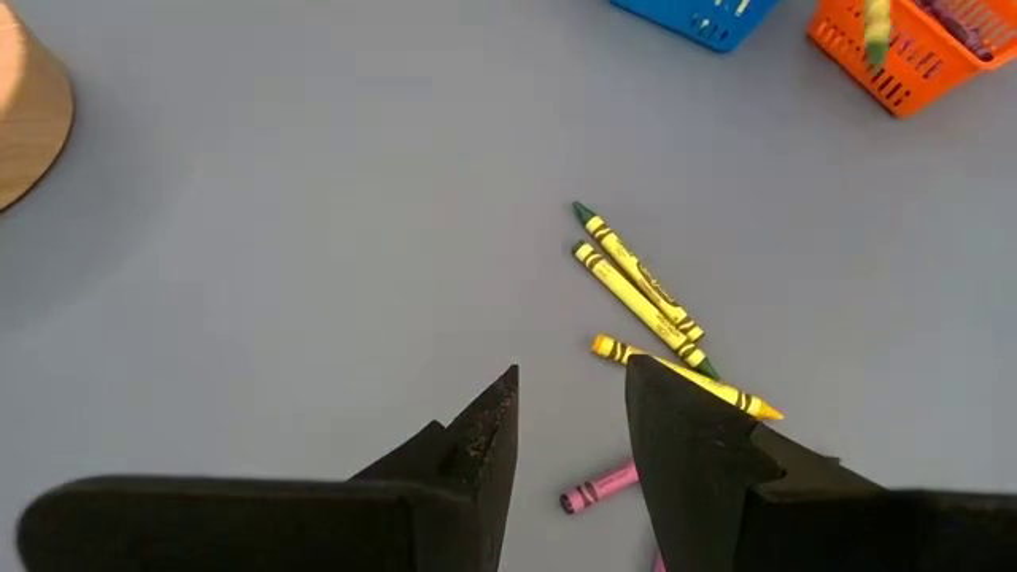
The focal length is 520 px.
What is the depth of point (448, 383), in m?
0.219
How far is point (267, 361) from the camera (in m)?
0.211
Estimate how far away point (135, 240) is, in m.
0.222
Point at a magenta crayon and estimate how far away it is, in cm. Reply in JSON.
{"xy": [588, 493], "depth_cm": 20.3}
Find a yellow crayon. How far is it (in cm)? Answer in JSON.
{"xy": [595, 262], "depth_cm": 24.5}
